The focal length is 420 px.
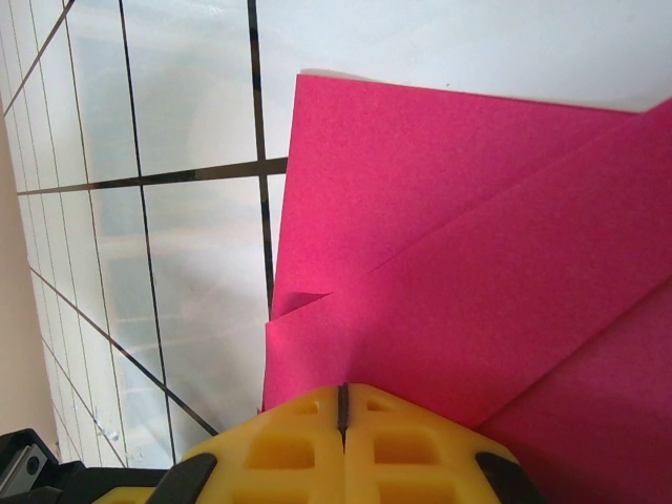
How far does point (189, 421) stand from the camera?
18.2 cm

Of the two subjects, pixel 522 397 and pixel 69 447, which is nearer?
pixel 522 397

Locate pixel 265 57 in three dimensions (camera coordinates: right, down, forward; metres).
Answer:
(-0.018, -0.050, 0.103)

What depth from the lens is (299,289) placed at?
10.3 centimetres

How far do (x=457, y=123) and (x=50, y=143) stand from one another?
367 millimetres

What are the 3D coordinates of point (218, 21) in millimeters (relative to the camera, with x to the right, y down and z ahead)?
(-33, -67, 116)

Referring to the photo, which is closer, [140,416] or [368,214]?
[368,214]

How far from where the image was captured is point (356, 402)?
0.080 metres

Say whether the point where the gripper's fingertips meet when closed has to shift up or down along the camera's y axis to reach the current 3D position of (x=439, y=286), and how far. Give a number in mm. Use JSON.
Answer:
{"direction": "up", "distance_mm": 29}

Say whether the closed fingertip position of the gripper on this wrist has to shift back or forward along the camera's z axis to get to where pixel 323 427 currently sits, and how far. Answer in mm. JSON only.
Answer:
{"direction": "back", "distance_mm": 22}

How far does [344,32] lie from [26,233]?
2.019ft

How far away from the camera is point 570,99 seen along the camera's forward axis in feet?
0.180

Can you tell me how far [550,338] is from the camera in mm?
61

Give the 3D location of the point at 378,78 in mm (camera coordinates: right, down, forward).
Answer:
(8, -34, 78)

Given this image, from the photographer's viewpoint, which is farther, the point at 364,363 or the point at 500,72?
the point at 364,363

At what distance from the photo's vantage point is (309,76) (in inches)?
3.59

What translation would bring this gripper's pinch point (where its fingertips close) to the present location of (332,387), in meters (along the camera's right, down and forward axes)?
(-0.003, -0.007, -0.005)

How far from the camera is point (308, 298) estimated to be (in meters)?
0.100

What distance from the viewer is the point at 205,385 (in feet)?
0.532

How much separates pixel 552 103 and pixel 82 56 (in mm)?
255

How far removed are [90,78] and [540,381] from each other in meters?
0.253

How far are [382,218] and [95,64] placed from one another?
0.675 feet

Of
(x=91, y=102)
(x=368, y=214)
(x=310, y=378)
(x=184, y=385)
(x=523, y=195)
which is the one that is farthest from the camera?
(x=91, y=102)

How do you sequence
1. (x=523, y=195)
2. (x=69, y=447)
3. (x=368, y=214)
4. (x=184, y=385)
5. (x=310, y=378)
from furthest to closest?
(x=69, y=447)
(x=184, y=385)
(x=310, y=378)
(x=368, y=214)
(x=523, y=195)

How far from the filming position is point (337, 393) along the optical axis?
85mm

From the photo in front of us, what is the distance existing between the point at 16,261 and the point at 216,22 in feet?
2.057

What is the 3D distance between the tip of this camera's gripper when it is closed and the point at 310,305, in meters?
0.025
